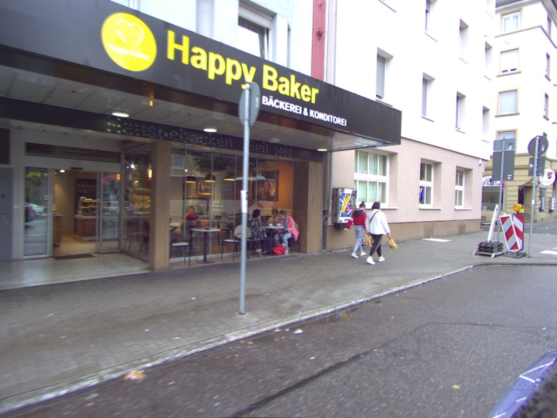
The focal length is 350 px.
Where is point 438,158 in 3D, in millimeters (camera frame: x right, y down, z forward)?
(6971, -2134, 15627)

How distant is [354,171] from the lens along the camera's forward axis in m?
11.9

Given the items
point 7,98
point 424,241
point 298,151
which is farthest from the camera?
point 424,241

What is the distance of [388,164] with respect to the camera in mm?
13539

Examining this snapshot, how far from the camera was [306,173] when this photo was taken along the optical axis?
33.3 ft

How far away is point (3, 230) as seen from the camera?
292 inches

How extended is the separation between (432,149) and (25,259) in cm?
1489

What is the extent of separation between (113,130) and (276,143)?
4137mm

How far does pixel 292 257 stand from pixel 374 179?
5.58 metres

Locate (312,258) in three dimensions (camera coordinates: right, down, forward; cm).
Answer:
(90, 125, 919)

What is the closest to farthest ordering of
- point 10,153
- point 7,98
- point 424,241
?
point 7,98, point 10,153, point 424,241

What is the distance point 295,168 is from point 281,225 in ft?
6.33

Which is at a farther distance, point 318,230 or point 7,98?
point 318,230

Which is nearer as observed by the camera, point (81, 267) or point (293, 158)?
point (81, 267)

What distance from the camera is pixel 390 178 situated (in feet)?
44.6

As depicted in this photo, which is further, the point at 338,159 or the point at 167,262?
the point at 338,159

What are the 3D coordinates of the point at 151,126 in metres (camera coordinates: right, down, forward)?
(-2.52, -1.57, 6.68)

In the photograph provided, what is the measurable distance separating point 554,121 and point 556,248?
82.3 ft

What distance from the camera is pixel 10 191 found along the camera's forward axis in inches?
294

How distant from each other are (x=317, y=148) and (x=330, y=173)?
0.91 metres

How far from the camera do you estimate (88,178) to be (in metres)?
13.6

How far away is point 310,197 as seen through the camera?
10.1 metres

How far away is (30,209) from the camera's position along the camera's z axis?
7966 millimetres
